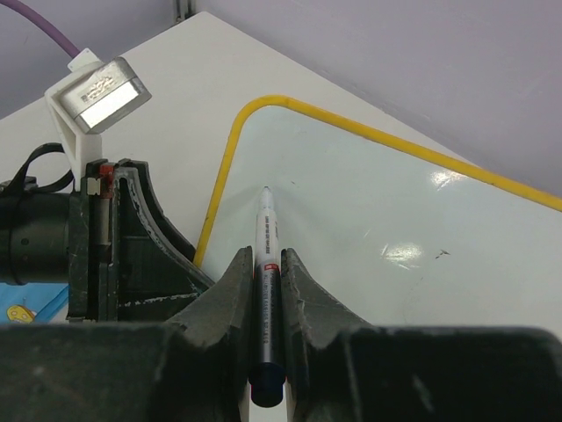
(1) i need the depth for the grey marker at [268, 264]
A: 7.5 cm
B: 13.7 cm
Solution: B
(2) If I'm looking through this camera, how far away is the spot at [246, 91]?
A: 57.5 cm
B: 34.8 cm
Solution: A
(3) The spot at [208, 200] and the spot at [493, 319]: which one is nearer to the camera?
A: the spot at [493, 319]
B: the spot at [208, 200]
Solution: A
